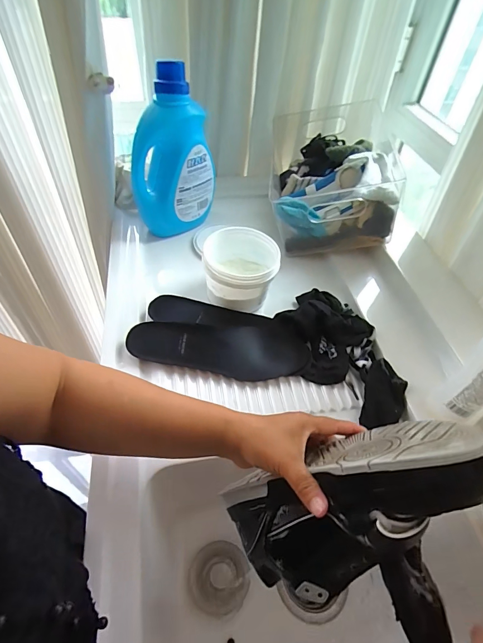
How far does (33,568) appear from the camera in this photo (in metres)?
0.22

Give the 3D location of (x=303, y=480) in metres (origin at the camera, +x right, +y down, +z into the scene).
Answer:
(0.056, 0.145, 0.325)

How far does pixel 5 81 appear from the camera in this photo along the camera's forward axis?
58.3 cm

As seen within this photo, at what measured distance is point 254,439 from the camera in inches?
13.84

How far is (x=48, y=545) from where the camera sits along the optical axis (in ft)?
0.75

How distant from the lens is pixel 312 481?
0.32 metres

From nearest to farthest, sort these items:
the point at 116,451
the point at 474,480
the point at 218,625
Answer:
the point at 474,480, the point at 116,451, the point at 218,625

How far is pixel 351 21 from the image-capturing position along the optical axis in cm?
65.9

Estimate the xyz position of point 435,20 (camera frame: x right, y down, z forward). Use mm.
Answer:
(438, -681, 804)

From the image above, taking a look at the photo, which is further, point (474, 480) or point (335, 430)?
point (335, 430)

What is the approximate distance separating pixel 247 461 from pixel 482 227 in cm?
54.4

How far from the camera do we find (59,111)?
60.3cm

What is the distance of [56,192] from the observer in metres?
0.72

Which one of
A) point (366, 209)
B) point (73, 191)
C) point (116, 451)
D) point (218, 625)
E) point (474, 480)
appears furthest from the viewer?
point (73, 191)

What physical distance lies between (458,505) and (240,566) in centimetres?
38.0

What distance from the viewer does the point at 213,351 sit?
1.740 feet

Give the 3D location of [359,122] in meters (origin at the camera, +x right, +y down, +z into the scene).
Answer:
(0.280, -0.474, 0.845)

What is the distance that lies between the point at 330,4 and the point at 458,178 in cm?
38.1

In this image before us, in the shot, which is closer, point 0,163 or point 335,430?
point 335,430

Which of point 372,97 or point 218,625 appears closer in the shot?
point 218,625

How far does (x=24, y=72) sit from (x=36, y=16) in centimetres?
9.2

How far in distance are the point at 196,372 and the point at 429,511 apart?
34.0 cm

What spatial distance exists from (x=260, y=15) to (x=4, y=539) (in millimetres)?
790
